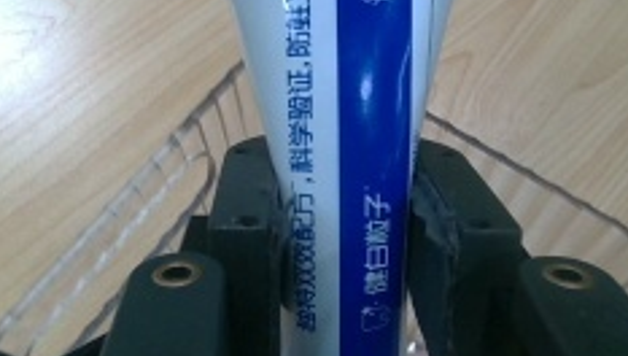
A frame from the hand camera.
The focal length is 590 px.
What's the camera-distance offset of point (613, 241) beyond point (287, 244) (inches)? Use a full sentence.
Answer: In this image, point (613, 241) is behind point (287, 244) by roughly 5.4 inches.
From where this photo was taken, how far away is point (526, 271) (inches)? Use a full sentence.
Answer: The camera is separated from point (526, 271) by 3.0 inches.
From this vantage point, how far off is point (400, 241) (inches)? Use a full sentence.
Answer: In camera coordinates, point (400, 241) has a depth of 3.5 inches.
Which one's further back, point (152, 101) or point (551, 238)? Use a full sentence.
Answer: Between point (152, 101) and point (551, 238), the more distant from the lens is point (152, 101).
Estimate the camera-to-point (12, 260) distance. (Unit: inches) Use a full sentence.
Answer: Point (12, 260) has a depth from the camera of 8.8 inches.
